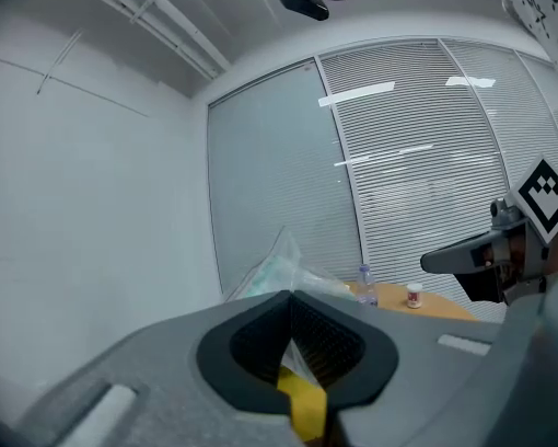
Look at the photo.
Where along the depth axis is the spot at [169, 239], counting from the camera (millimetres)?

Seen from the camera, the spot at [169, 239] lies at a depth of 1189 millimetres.

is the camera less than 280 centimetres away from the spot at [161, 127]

Yep.

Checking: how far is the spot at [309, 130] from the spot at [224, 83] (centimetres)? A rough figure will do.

Taking depth into account, the spot at [309, 130] and the spot at [224, 83] are 115 centimetres apart.

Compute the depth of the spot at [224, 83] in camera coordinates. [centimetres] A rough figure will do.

The camera is separated from the spot at [224, 83] by 133 centimetres.

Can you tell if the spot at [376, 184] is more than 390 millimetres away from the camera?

Yep.

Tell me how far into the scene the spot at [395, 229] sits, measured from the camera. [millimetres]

In camera coordinates, the spot at [395, 229] has a depth of 830 millimetres.

